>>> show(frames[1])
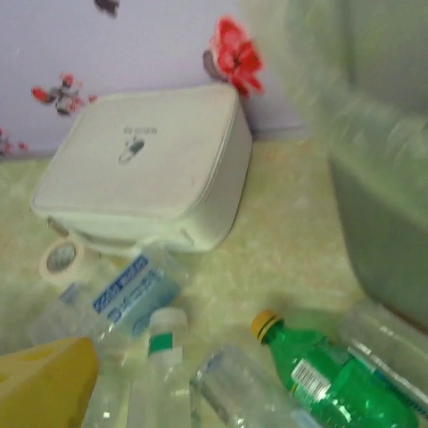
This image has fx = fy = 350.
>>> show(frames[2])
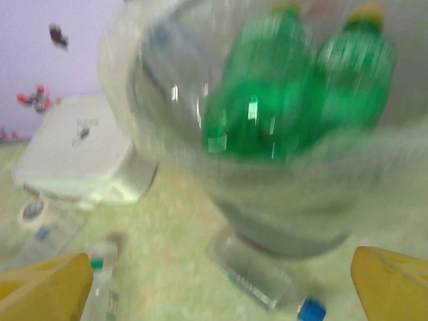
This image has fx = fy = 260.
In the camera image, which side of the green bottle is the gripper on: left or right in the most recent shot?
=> left
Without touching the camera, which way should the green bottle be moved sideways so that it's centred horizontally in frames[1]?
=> left
